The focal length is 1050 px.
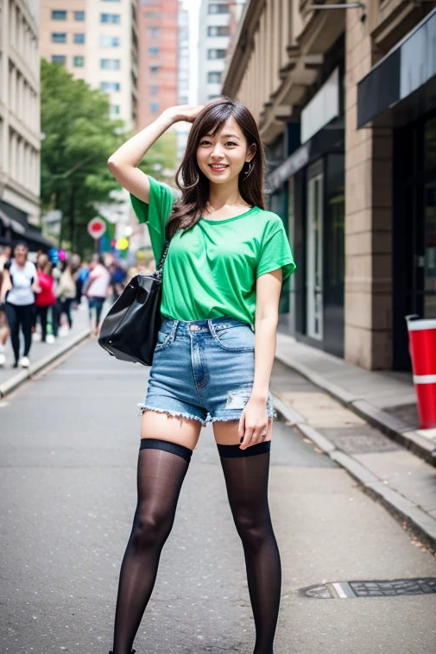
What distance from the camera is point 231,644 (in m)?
3.95

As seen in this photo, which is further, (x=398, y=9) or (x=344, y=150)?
(x=344, y=150)

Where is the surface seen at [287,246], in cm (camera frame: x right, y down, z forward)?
(22, -26, 340)

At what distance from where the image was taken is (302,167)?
2202 centimetres

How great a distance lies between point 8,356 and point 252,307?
1466cm

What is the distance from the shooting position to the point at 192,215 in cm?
342

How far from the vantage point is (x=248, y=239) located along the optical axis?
3348 millimetres

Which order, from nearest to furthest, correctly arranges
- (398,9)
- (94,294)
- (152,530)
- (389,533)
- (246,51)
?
(152,530), (389,533), (398,9), (94,294), (246,51)

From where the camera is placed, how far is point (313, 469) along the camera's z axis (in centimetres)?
787

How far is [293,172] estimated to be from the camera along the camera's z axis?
22346 millimetres

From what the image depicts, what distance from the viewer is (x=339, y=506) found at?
21.6 feet

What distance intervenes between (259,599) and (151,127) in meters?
1.58

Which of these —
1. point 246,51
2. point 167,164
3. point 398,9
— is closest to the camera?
point 398,9

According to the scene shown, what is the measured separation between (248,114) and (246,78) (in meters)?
39.6

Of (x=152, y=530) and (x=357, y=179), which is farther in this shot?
(x=357, y=179)

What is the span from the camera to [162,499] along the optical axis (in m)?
3.27

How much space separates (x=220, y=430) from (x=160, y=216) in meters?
0.74

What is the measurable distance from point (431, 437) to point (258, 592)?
5.38 m

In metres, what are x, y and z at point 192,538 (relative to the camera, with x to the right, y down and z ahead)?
(-0.14, 1.15, 5.70)

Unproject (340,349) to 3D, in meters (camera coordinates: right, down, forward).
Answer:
(2.04, 0.37, 17.50)

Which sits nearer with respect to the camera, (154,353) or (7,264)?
(154,353)

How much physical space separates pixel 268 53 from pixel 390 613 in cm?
2835

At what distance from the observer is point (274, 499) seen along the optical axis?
267 inches
